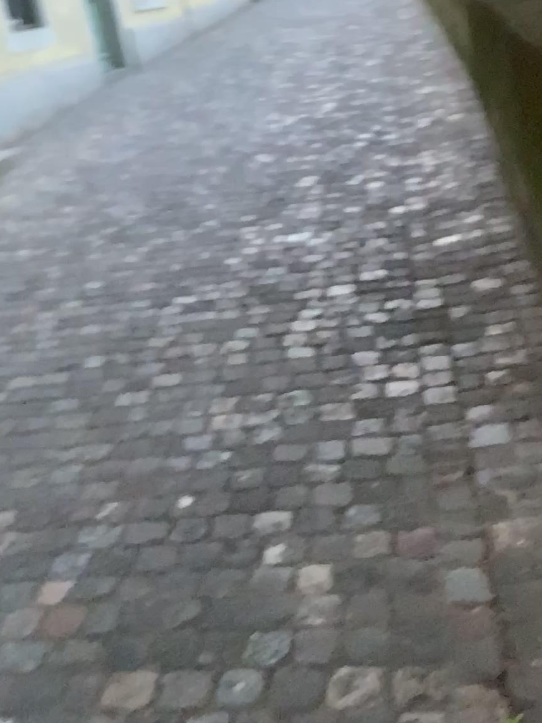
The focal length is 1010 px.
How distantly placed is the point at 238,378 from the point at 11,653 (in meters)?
1.23

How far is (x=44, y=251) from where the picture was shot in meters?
4.74

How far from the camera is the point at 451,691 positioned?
1.86m

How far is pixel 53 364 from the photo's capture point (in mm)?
3484

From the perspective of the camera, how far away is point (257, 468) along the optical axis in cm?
267

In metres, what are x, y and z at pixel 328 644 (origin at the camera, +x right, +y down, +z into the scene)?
(0.11, 0.54, 2.02)

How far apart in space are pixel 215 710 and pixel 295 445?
3.10 feet

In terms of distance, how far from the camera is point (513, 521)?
89.1 inches

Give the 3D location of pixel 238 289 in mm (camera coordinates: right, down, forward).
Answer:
(-125, -278, 3865)

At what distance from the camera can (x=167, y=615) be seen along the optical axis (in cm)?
218

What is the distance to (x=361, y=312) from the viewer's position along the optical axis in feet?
11.4

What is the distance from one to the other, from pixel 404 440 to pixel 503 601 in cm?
70

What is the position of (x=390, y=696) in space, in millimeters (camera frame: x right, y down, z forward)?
(211, 591, 1873)

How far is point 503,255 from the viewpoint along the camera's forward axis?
144 inches

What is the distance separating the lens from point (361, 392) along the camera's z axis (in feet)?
9.69
